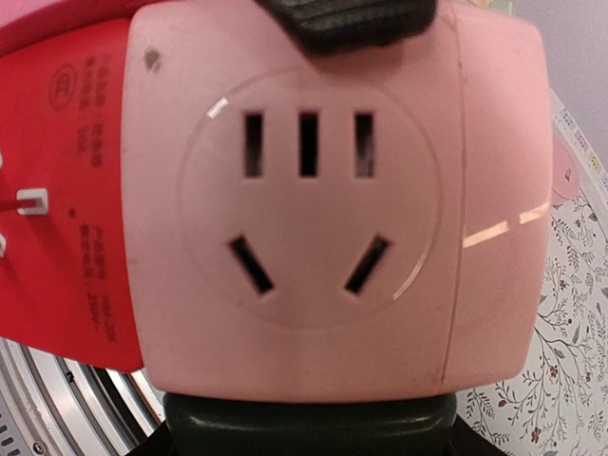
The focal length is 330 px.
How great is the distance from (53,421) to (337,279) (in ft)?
0.887

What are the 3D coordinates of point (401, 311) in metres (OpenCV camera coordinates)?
(0.014, 0.012, 0.043)

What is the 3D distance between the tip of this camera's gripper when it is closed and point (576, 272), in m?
0.420

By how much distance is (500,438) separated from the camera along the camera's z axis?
0.232 metres

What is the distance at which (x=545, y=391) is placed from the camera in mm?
257

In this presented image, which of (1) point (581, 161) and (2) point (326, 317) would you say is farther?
(1) point (581, 161)

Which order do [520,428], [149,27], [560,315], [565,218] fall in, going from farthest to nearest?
[565,218] > [560,315] > [520,428] > [149,27]

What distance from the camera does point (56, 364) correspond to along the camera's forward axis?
0.180m

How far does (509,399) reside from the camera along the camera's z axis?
0.810ft

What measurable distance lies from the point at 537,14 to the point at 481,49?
612mm

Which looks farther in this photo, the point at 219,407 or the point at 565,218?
the point at 565,218

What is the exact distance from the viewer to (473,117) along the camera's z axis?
0.038 metres

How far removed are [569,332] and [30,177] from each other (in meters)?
0.466

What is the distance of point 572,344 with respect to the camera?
284 mm

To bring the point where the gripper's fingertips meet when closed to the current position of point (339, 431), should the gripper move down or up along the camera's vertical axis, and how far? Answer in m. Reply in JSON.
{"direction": "up", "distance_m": 0.016}

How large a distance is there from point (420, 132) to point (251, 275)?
0.029 metres

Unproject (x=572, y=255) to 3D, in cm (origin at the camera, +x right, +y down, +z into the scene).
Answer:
(35.3, 3.8, 32.7)

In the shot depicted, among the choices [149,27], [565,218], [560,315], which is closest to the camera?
[149,27]

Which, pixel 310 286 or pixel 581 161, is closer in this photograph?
pixel 310 286

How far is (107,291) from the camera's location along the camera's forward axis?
0.047m

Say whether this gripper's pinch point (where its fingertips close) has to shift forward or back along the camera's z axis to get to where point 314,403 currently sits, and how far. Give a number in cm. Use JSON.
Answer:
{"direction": "back", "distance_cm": 4.3}

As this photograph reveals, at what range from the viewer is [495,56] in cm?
3.6

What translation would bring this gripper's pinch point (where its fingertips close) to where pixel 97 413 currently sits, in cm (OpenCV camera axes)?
(-15.4, 8.5, 8.4)

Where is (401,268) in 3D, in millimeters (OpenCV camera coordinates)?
(13, 6, 42)

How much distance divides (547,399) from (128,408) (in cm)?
41.4

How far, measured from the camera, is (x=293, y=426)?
0.161 feet

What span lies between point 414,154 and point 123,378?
0.254 meters
